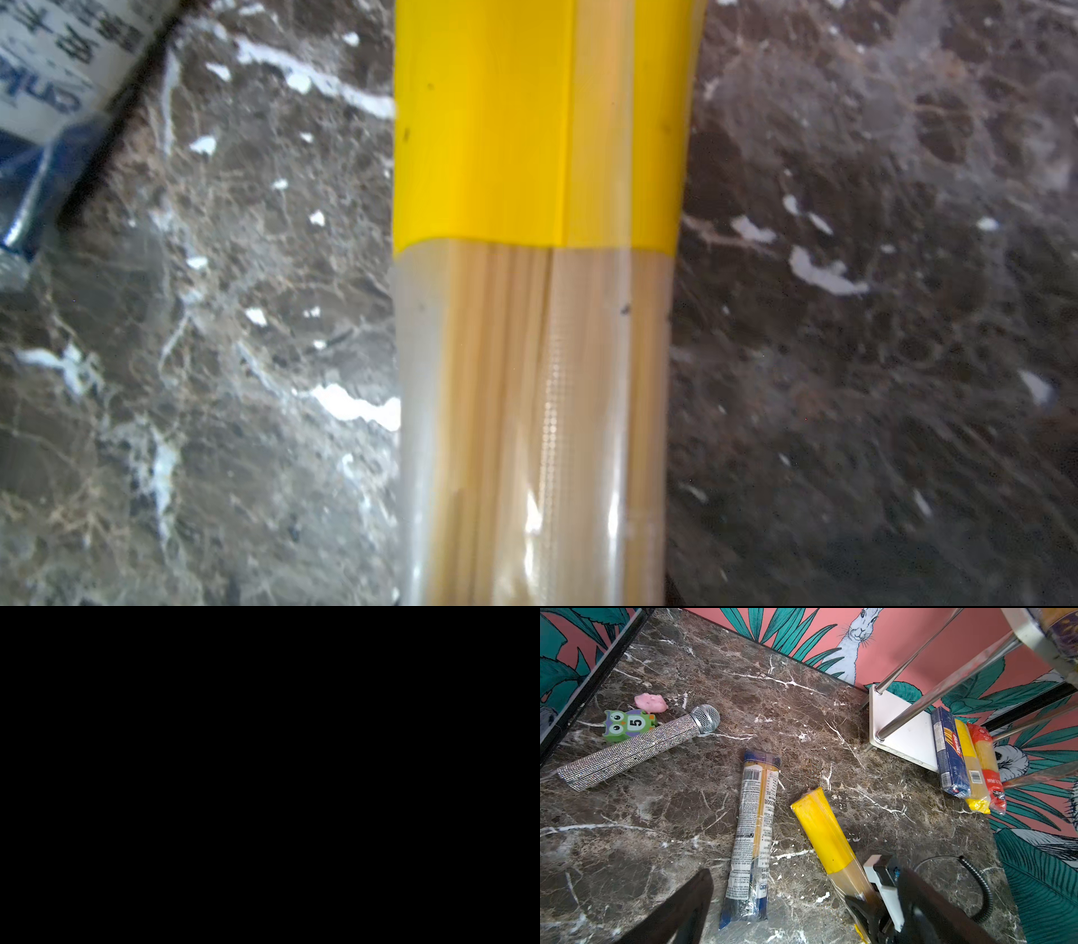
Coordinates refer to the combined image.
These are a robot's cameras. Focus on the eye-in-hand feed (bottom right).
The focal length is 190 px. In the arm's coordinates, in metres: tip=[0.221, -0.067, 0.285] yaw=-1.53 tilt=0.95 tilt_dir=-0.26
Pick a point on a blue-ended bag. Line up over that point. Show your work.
Blue-ended bag: at (755, 829)
Spot straight below the gripper: (743, 868)
Gap right in the image ≈ 0.013 m
Gap up in the image ≈ 0.057 m
Image right, in the arm's axes = (cos(yaw), sin(yaw)) = (cos(-1.53), sin(-1.53)) = (0.041, -0.999)
Image up, in the arm's axes = (-sin(yaw), cos(yaw)) = (0.999, 0.041)
Move = gap right × image right + gap up × image up = 0.013 × (0.041, -0.999) + 0.057 × (0.999, 0.041) = (0.057, -0.011) m
Target = tip + move = (0.221, -0.067) + (0.057, -0.011) = (0.278, -0.078) m
Distance to move = √(0.057² + (-0.011)²) = 0.058 m
Already lined up (within 0.02 m)? 0.058 ≥ 0.02, so no
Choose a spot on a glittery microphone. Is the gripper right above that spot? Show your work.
Glittery microphone: at (636, 747)
Spot straight below the gripper: (743, 868)
Gap right in the image ≈ -0.182 m
Gap up in the image ≈ 0.164 m
Image right, in the arm's axes = (cos(yaw), sin(yaw)) = (cos(-1.53), sin(-1.53)) = (0.041, -0.999)
Image up, in the arm's axes = (-sin(yaw), cos(yaw)) = (0.999, 0.041)
Move = gap right × image right + gap up × image up = -0.182 × (0.041, -0.999) + 0.164 × (0.999, 0.041) = (0.156, 0.189) m
Target = tip + move = (0.221, -0.067) + (0.156, 0.189) = (0.377, 0.122) m
Distance to move = √(0.156² + 0.189²) = 0.245 m
Lined up (within 0.02 m)? 0.245 ≥ 0.02, so no
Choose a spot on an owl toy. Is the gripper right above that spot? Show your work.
Owl toy: at (628, 724)
Spot straight below the gripper: (743, 868)
Gap right in the image ≈ -0.213 m
Gap up in the image ≈ 0.211 m
Image right, in the arm's axes = (cos(yaw), sin(yaw)) = (cos(-1.53), sin(-1.53)) = (0.041, -0.999)
Image up, in the arm's axes = (-sin(yaw), cos(yaw)) = (0.999, 0.041)
Move = gap right × image right + gap up × image up = -0.213 × (0.041, -0.999) + 0.211 × (0.999, 0.041) = (0.202, 0.221) m
Target = tip + move = (0.221, -0.067) + (0.202, 0.221) = (0.423, 0.154) m
Distance to move = √(0.202² + 0.221²) = 0.299 m
Lined up (within 0.02 m)? 0.299 ≥ 0.02, so no
